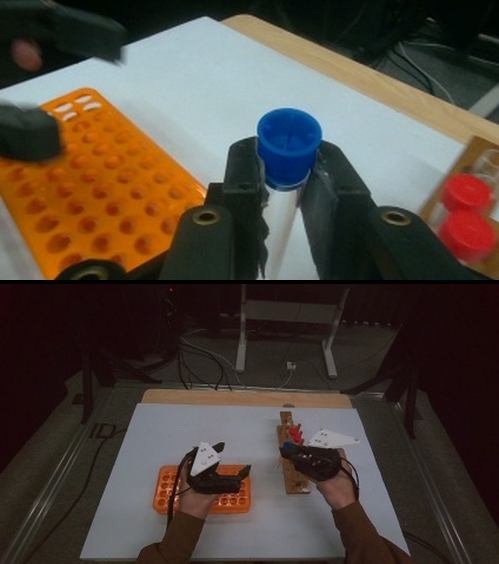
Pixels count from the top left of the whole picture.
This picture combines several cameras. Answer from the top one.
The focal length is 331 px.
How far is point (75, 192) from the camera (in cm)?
26.7
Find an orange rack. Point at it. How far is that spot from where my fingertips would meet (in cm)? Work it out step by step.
Where the fingertips would meet: pixel (275, 173), depth ~ 11.2 cm
Orange rack: pixel (110, 188), depth ~ 27.3 cm
Ahead = object depth - fingertip depth = 27.3 - 11.2 = 16.1 cm
Right of the fingertips ~ -12.3 cm
Down from the fingertips ~ 2.3 cm
Distance = sqrt(ahead**2 + right**2 + down**2) = sqrt(16.1**2 + (-12.3)**2 + 2.3**2) = 20.4 cm
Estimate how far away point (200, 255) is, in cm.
6.0
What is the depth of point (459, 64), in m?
1.67
